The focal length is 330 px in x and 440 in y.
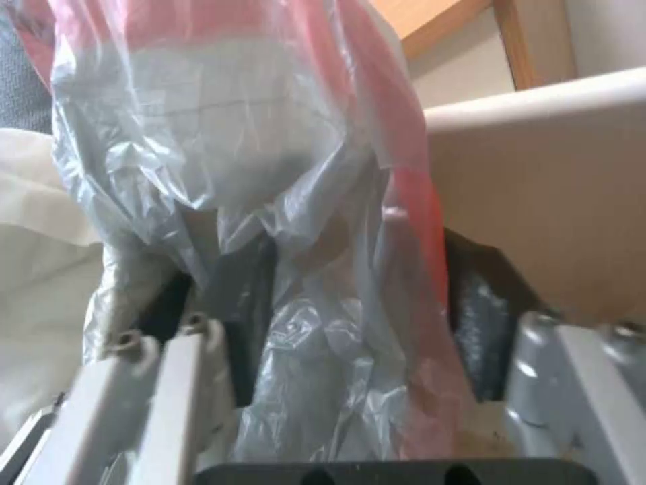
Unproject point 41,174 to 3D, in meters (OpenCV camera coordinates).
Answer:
(-0.277, -0.050, 0.319)

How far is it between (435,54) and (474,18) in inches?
1.33

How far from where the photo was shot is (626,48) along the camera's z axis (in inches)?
18.54

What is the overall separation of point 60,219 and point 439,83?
0.375 metres

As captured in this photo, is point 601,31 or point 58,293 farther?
point 601,31

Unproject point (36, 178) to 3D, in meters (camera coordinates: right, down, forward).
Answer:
(-0.278, -0.047, 0.315)

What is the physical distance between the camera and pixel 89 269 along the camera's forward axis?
1.181ft

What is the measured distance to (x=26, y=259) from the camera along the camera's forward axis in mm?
313

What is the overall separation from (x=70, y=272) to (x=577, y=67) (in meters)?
0.725

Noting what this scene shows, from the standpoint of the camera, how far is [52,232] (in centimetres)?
31.9

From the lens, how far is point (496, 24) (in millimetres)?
236

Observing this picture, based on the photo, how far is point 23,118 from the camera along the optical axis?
479 millimetres

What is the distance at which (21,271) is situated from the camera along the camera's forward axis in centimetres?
31.5

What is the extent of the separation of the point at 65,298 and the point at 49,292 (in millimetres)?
15

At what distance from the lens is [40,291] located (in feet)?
1.093

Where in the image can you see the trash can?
(552, 201)
